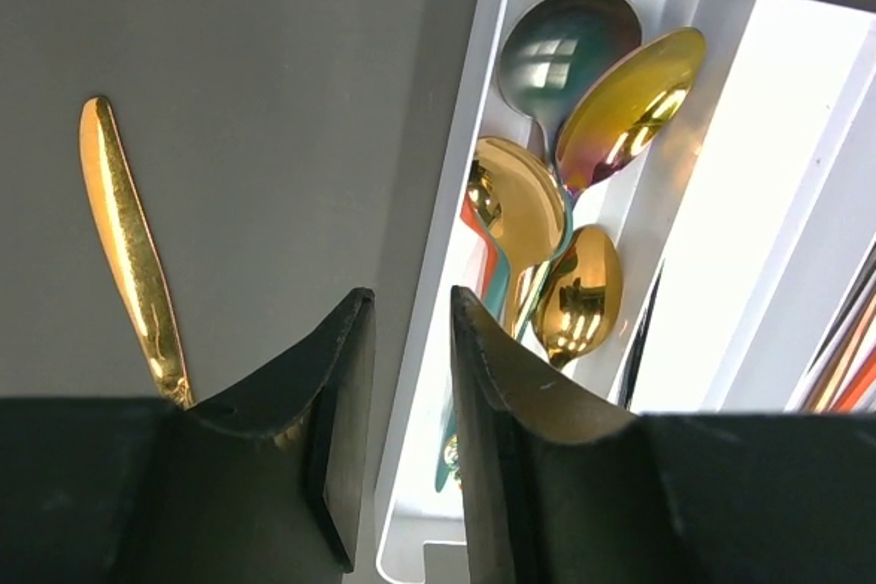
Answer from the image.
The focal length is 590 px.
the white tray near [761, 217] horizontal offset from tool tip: Right 14.7 cm.
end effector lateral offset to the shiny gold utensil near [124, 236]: Left 11.1 cm.
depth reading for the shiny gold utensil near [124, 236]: 22.5 cm.
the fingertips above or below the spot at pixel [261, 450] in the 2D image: Above.
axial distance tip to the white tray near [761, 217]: 7.9 cm.
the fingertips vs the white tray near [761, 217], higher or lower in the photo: Lower.
